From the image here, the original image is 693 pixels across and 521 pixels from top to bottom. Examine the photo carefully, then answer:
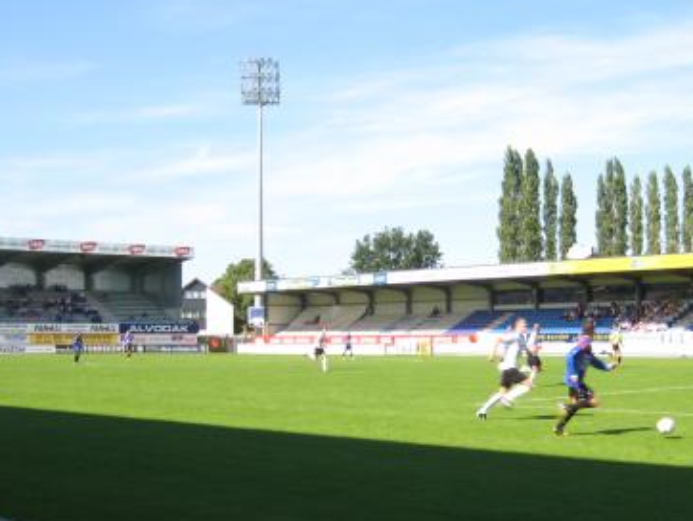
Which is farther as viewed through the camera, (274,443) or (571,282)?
(571,282)

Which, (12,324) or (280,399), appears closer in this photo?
(280,399)

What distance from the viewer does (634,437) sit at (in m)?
16.4

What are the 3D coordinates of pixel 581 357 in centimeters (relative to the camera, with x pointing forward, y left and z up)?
(1690, -410, -169)

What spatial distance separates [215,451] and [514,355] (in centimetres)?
687

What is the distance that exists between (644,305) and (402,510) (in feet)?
204

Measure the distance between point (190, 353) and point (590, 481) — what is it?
222ft

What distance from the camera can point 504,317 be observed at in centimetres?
7671

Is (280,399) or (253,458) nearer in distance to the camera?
(253,458)

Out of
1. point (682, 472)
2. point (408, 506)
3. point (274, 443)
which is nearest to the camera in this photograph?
point (408, 506)

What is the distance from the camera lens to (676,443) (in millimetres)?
15447

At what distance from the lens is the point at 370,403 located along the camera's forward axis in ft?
81.0

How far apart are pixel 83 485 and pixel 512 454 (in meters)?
6.16

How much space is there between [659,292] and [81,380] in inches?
1814

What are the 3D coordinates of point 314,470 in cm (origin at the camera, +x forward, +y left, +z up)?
(1316, 42, -281)

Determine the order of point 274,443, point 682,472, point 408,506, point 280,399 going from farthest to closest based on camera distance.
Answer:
1. point 280,399
2. point 274,443
3. point 682,472
4. point 408,506

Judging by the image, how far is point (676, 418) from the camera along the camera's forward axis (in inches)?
764

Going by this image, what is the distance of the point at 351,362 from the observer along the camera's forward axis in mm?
52948

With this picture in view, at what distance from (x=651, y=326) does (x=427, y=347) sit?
593 inches

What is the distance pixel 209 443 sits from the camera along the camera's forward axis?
1664 cm

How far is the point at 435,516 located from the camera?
9.81 meters

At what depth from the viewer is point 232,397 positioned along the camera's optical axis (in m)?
27.6

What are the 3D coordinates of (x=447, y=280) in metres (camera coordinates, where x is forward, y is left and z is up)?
(77.21, -7.91, -1.59)
